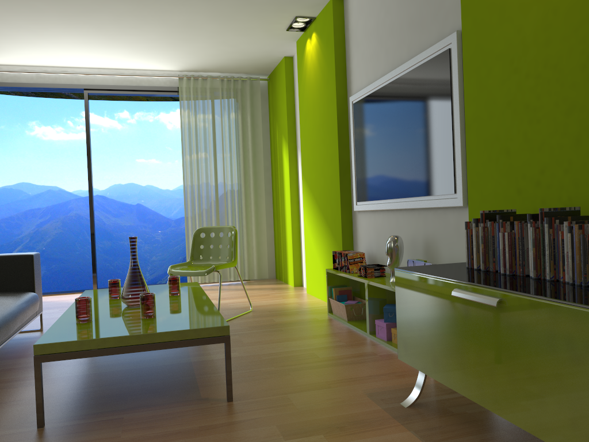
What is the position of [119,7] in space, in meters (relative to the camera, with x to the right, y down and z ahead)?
(-1.47, -1.80, 4.30)

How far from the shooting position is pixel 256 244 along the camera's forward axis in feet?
21.3

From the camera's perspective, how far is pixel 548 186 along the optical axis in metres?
2.04

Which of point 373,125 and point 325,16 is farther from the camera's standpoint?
point 325,16

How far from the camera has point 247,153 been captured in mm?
6502

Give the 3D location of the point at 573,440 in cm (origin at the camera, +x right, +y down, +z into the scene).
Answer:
(72, 57, 131)

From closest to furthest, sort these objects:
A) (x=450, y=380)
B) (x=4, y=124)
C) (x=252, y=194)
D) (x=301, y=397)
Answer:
(x=450, y=380)
(x=301, y=397)
(x=252, y=194)
(x=4, y=124)

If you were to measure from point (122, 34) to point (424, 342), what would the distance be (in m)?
4.28

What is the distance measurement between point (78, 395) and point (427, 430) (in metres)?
1.65

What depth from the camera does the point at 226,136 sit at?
640 centimetres

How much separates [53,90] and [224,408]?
522 centimetres

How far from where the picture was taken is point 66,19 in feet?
14.8

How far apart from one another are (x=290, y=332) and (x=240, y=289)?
2.27 metres

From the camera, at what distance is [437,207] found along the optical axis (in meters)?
2.98

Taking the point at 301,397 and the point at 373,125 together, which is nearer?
the point at 301,397

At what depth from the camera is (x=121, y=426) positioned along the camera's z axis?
6.83 feet

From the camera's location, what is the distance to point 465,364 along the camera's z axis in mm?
1762

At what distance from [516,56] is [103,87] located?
5.18 metres

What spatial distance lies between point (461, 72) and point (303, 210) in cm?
283

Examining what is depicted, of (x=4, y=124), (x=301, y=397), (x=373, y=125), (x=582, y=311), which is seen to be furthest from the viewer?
(x=4, y=124)

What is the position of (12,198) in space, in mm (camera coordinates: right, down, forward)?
(-6138, -483, 11120)

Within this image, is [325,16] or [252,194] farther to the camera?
[252,194]

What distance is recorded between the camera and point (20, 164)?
1121 centimetres
